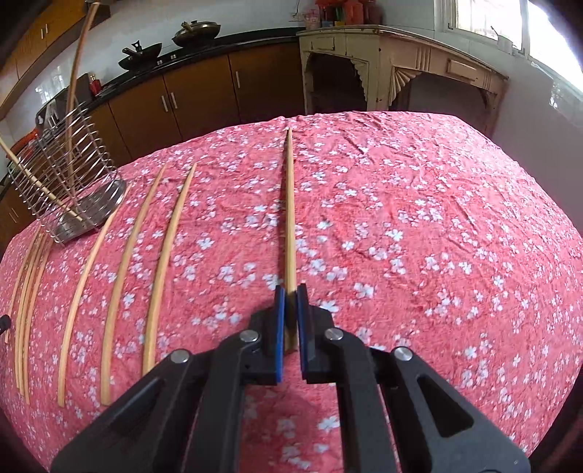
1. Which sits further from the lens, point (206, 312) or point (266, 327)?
point (206, 312)
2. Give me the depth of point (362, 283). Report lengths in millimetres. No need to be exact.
131mm
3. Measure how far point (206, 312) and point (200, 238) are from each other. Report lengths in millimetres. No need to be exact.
63mm
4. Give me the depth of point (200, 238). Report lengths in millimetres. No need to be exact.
164mm
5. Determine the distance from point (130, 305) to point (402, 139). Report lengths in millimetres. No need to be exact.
347mm
